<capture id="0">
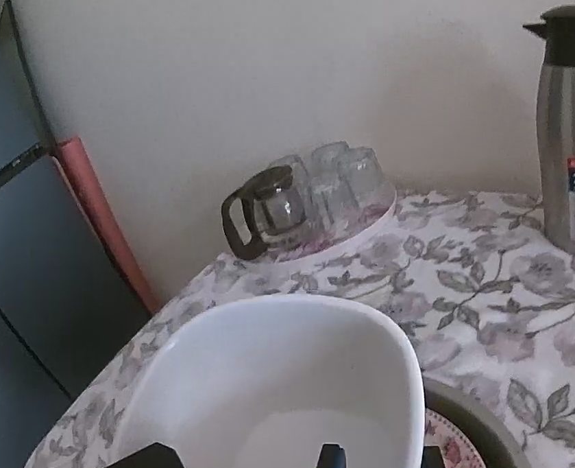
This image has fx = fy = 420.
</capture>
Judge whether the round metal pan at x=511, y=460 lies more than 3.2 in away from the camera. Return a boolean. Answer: True
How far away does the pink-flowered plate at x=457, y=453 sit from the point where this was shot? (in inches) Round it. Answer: 8
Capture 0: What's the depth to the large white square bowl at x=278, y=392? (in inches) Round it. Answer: 7
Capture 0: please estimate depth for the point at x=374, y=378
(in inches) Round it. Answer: 5
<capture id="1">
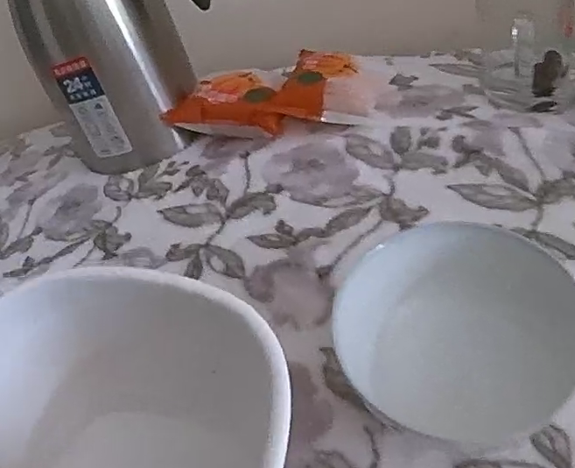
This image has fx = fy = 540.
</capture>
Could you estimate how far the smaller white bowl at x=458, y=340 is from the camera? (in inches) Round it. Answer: 10
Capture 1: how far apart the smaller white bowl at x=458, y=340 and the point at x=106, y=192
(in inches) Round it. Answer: 13
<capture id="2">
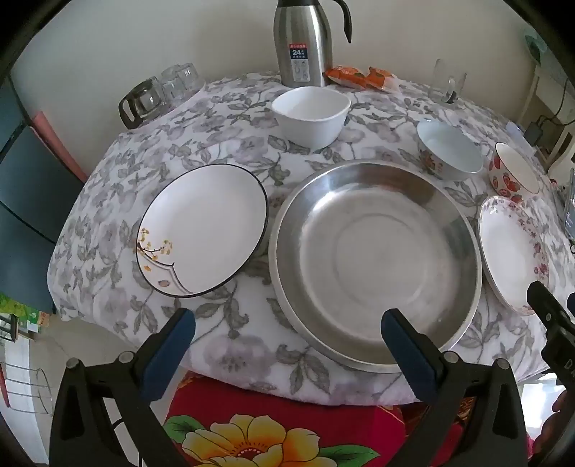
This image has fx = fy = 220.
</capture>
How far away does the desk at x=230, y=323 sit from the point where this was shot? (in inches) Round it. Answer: 9
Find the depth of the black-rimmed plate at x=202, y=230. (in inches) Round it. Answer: 10
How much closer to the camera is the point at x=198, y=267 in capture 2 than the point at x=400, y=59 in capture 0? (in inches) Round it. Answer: 14
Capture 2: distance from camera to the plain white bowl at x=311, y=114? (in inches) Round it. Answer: 13
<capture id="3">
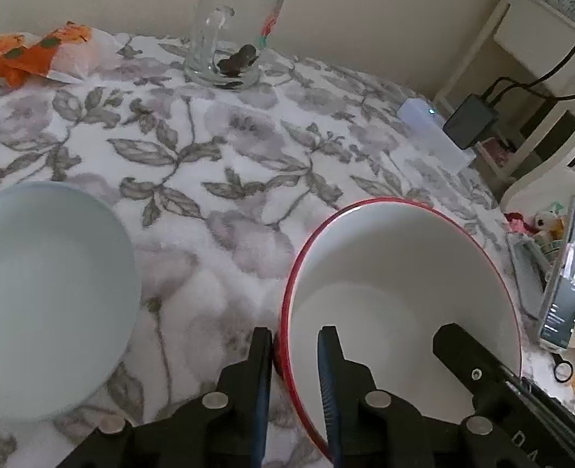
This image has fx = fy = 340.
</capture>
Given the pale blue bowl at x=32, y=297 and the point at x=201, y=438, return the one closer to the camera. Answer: point at x=201, y=438
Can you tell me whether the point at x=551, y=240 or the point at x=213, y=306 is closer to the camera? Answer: point at x=213, y=306
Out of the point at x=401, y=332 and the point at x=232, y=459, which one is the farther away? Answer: point at x=401, y=332
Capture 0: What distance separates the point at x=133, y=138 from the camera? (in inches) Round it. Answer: 46
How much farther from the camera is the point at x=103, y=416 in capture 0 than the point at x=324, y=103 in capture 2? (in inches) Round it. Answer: 7
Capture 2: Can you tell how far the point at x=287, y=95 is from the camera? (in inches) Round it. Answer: 12
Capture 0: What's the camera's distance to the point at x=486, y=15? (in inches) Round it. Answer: 19
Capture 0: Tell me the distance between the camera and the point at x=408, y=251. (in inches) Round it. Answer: 20
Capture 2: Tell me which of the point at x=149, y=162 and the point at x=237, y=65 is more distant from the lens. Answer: point at x=237, y=65
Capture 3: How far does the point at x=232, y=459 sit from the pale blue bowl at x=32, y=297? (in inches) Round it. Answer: 6
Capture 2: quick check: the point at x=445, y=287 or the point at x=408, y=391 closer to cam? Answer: point at x=408, y=391
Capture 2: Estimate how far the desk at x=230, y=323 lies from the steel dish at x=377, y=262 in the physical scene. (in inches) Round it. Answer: 7
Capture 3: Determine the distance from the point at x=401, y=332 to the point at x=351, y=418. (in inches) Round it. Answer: 4
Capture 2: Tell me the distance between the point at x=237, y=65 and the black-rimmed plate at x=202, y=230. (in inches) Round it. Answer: 23
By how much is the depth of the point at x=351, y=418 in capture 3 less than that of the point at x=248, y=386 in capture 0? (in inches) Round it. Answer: 4
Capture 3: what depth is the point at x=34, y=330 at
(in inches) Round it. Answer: 5
